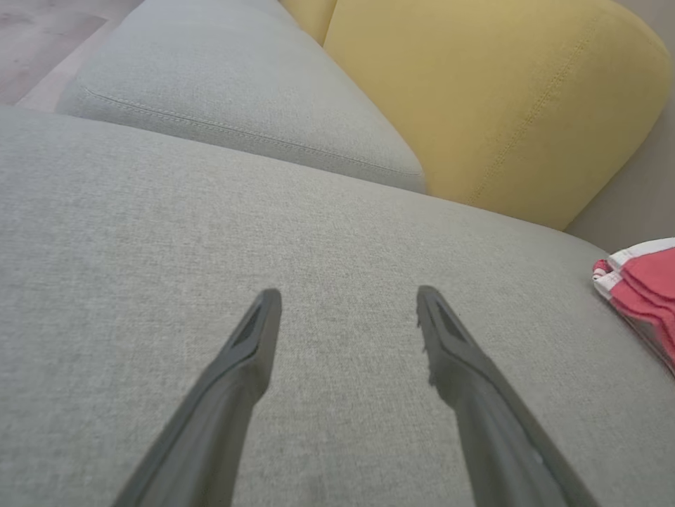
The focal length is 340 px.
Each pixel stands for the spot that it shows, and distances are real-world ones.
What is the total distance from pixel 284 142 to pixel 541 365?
41.3 centimetres

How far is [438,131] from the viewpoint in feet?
2.227

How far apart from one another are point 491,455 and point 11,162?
278mm

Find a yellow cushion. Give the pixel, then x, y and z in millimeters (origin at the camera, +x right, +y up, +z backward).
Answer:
(494, 92), at (259, 265, -565)

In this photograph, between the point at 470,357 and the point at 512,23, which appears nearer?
the point at 470,357

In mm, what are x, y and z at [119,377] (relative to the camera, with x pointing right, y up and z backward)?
(-82, -47, -128)

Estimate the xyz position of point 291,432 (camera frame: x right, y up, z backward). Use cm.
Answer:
(-1.8, -7.2, -13.5)

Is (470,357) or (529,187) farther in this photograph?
(529,187)

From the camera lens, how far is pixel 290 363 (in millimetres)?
158

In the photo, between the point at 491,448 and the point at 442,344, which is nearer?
the point at 491,448

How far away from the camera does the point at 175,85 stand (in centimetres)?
45.3

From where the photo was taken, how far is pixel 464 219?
0.393 m

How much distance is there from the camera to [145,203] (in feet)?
0.689

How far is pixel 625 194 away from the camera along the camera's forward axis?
25.54 inches

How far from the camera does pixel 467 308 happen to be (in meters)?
0.238

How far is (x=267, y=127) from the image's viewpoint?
0.486 m

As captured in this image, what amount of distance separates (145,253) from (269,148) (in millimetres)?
339

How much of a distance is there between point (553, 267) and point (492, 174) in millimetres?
268
